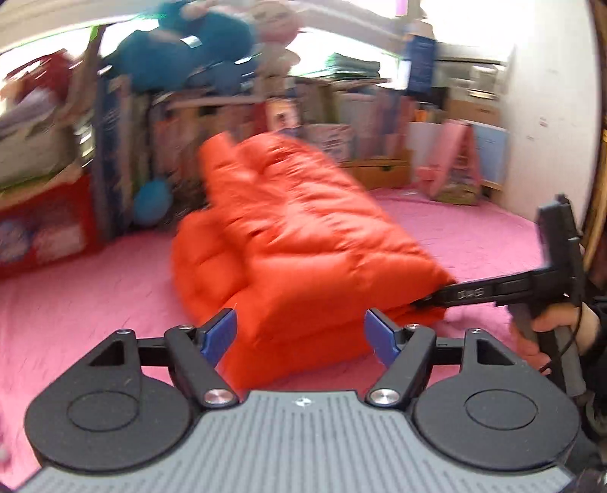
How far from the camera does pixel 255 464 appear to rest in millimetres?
39

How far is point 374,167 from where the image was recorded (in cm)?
73.8

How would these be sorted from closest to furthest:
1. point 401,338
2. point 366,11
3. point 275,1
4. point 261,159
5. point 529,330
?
point 401,338
point 529,330
point 261,159
point 275,1
point 366,11

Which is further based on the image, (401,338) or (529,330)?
(529,330)

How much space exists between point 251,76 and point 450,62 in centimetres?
75.0

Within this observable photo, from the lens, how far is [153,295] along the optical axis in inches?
11.23

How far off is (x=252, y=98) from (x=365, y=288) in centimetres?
49.4

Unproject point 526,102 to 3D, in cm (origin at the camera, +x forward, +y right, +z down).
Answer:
(57.4, 67.7, -43.2)

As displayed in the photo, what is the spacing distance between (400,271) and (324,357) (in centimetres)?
8.5

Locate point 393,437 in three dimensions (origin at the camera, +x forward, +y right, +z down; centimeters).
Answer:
(4.5, 1.8, 3.8)

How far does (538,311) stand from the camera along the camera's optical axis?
0.16 metres

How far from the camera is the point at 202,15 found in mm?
375

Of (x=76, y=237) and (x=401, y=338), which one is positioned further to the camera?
(x=76, y=237)

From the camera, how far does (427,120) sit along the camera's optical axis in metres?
0.76

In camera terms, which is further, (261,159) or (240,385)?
(261,159)

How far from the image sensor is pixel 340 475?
0.04 metres

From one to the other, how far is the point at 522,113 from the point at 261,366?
94.7 centimetres

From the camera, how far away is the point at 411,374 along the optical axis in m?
0.07

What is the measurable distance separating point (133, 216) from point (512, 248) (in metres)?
0.71

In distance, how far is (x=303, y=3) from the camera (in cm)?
59.8

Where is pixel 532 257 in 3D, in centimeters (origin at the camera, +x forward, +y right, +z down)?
(40.5, 43.3, 2.3)

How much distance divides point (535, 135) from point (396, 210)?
549 millimetres

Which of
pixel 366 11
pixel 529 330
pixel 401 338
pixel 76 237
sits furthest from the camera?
pixel 366 11
